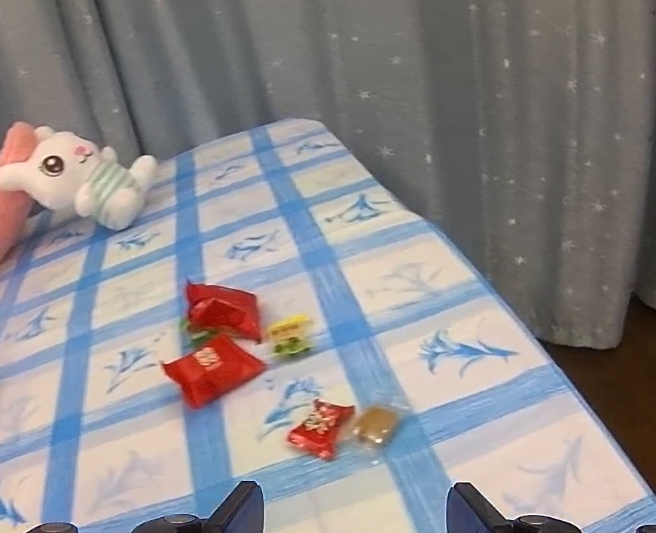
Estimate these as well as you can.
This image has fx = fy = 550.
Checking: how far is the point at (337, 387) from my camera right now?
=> 0.363 m.
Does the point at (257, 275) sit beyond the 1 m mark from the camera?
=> No.
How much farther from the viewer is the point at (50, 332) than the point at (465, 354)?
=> 0.141 m.
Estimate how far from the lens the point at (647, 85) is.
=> 0.950 m.
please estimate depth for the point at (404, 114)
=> 0.958 m.
